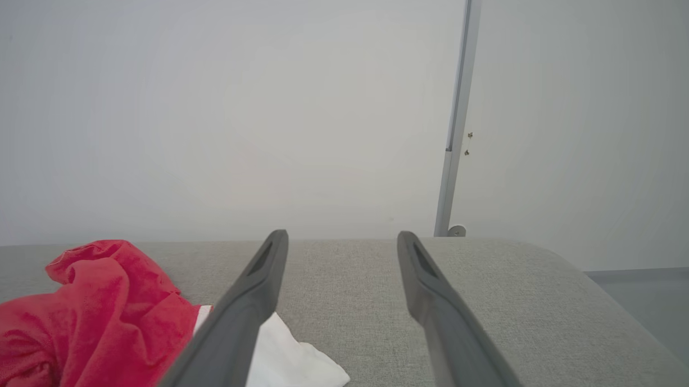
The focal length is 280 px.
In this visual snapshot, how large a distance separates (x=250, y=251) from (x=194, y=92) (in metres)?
0.30

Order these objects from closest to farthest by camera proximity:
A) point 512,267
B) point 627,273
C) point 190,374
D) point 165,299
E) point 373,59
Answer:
1. point 190,374
2. point 165,299
3. point 512,267
4. point 373,59
5. point 627,273

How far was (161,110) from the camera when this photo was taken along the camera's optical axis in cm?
49.3

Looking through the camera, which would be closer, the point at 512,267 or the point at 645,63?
the point at 512,267

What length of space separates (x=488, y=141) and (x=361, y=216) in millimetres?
322

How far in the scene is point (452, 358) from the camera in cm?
6.4

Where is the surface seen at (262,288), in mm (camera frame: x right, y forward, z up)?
(-26, 87, -30)

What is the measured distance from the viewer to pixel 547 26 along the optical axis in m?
0.53

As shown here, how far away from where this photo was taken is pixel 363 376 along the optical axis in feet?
0.78

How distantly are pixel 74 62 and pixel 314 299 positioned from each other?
568mm

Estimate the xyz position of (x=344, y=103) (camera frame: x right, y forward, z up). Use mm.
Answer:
(0, 517, 167)

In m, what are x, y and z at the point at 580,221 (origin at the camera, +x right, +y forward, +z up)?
(0.603, 0.711, -0.072)

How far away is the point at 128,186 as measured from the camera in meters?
0.54

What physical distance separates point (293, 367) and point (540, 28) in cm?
69.0

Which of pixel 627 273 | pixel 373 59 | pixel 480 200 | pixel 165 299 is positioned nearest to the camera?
pixel 165 299

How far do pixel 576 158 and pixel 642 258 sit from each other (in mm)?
436

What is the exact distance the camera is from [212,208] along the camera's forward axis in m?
0.57

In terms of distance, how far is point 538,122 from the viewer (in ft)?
1.97

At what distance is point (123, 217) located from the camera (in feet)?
1.85

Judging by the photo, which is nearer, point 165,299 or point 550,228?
point 165,299

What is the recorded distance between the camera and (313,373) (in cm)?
23.7

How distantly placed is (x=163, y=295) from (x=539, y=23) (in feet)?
2.46
